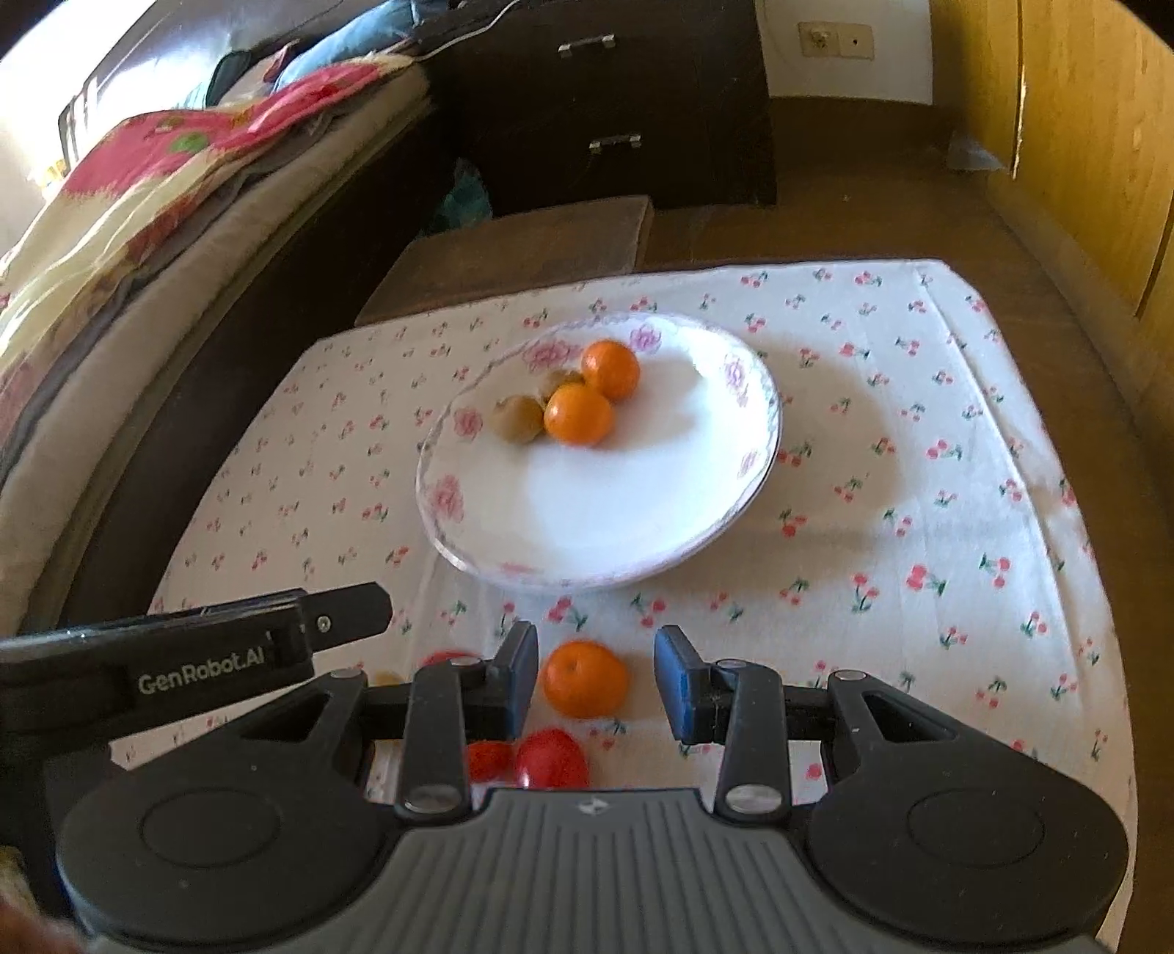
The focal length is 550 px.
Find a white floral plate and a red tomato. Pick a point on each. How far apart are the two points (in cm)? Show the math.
White floral plate: at (544, 514), depth ≈ 27.6 cm
Red tomato: at (552, 759), depth ≈ 18.8 cm
Gap across the image ≈ 9.1 cm
Depth gap = 27.6 - 18.8 = 8.8 cm
Distance = sqrt(gap across the image^2 + depth gap^2) = sqrt(9.1^2 + 8.8^2) = 12.7 cm
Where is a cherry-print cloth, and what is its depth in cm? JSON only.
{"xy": [910, 541], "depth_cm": 21.7}
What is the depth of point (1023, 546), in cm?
19.2
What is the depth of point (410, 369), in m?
0.40
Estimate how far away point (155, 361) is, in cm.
35.5
